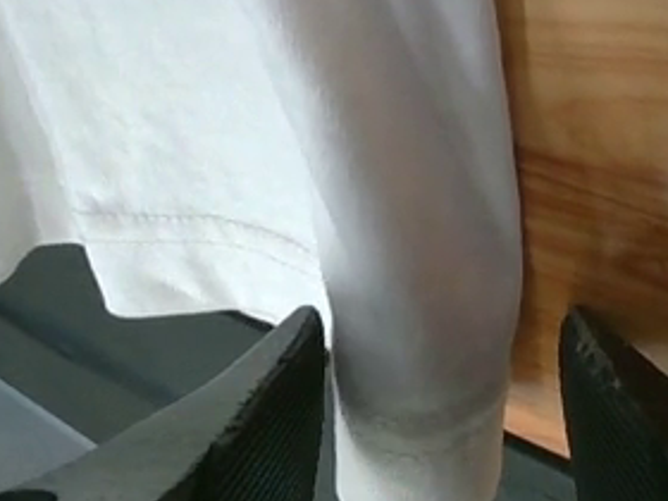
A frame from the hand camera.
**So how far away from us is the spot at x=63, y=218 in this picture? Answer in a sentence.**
The distance from the camera to the spot at x=63, y=218 comes out to 24.1 cm.

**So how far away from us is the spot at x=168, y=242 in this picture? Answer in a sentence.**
The distance from the camera to the spot at x=168, y=242 comes out to 19.8 cm.

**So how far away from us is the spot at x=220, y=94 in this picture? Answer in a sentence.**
The distance from the camera to the spot at x=220, y=94 comes out to 16.5 cm.

